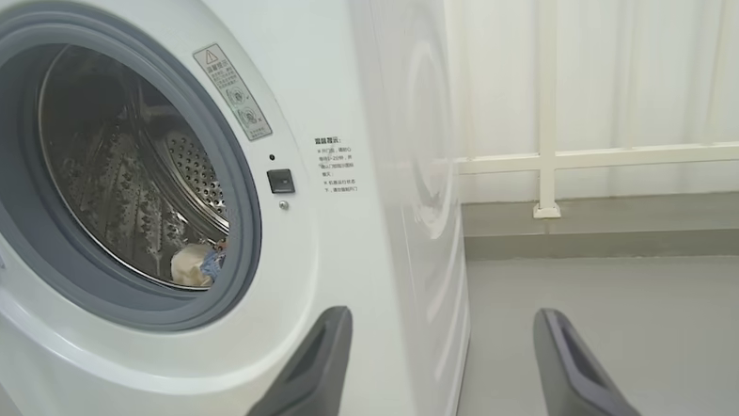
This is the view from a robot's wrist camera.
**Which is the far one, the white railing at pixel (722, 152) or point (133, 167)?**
The white railing at pixel (722, 152)

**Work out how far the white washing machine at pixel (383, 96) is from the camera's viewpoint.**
Roughly 407 millimeters

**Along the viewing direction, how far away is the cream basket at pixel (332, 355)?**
I'd need a view that shows the cream basket, and this one doesn't.

